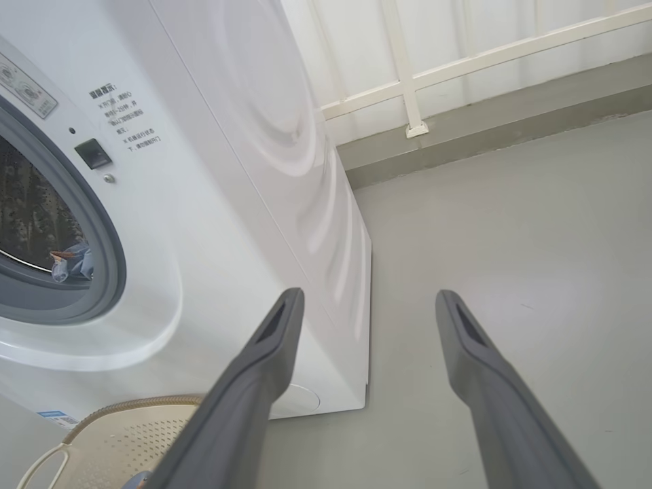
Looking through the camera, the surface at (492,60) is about 0.864 m away.
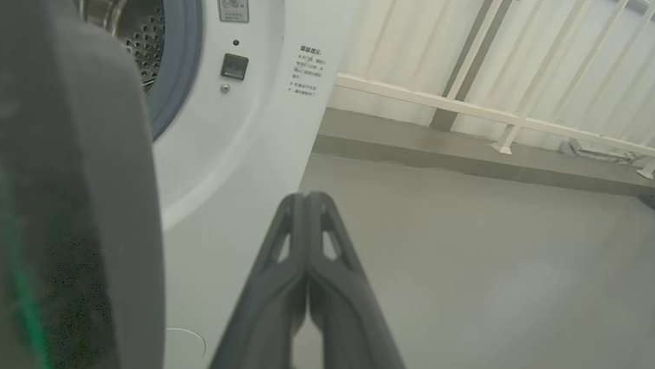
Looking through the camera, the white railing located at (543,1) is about 1.251 m away.
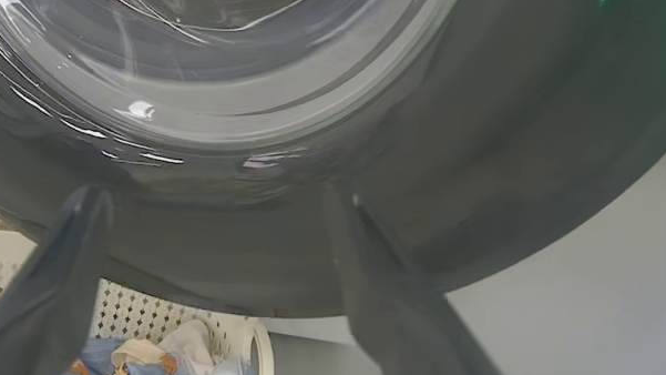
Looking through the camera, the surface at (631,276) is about 0.940 m away.
